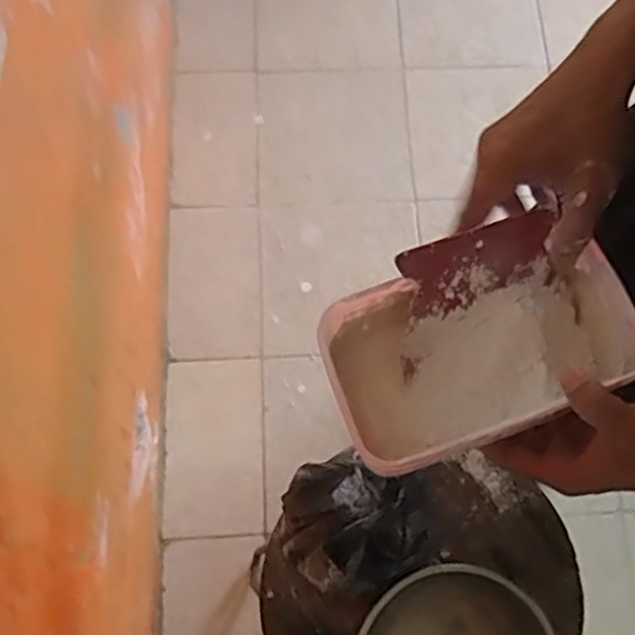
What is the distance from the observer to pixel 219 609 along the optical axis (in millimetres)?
1113

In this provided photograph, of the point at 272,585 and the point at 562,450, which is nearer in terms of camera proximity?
the point at 562,450

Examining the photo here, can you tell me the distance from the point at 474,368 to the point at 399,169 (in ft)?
3.384

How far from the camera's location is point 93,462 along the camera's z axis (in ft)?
2.671

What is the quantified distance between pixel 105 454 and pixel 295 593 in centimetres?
30.8

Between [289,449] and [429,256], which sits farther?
[289,449]

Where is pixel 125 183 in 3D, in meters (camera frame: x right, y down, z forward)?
(-0.272, -0.190, 1.005)

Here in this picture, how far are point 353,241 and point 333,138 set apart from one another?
23.6 cm

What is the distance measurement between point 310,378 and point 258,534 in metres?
0.278

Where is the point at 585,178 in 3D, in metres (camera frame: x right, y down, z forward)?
(0.150, -0.078, 0.383)

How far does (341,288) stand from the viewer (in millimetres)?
1335

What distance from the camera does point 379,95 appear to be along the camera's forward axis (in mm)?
1471

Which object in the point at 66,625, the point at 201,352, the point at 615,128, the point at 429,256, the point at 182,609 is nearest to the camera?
the point at 615,128

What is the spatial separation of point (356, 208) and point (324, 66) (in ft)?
1.117

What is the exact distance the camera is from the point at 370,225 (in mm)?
1375

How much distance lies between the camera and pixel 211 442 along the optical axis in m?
1.226

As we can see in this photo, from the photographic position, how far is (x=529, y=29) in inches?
62.34

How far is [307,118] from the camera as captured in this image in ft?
4.736

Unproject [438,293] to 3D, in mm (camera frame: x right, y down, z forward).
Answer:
(76, -15, 432)

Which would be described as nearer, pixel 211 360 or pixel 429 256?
pixel 429 256

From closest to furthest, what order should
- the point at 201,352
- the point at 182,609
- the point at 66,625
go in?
the point at 66,625 < the point at 182,609 < the point at 201,352

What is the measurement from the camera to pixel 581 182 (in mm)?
384

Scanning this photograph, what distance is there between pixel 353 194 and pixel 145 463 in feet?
2.194
